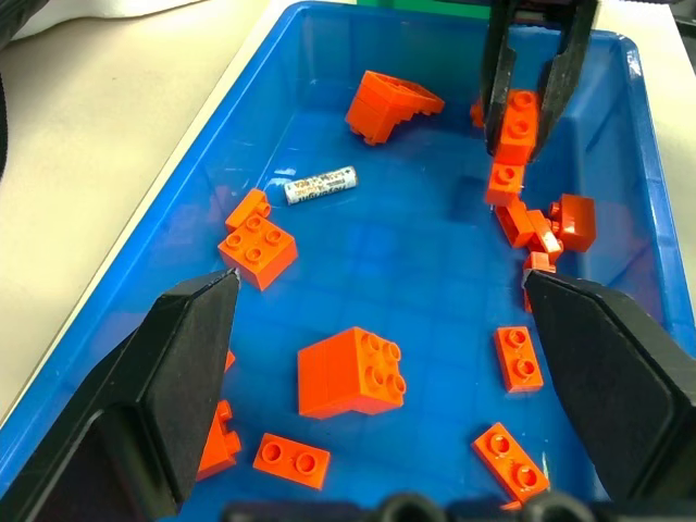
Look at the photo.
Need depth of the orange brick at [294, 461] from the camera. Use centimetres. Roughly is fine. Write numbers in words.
eighteen centimetres
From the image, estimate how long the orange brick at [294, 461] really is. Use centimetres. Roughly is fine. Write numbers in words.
three centimetres
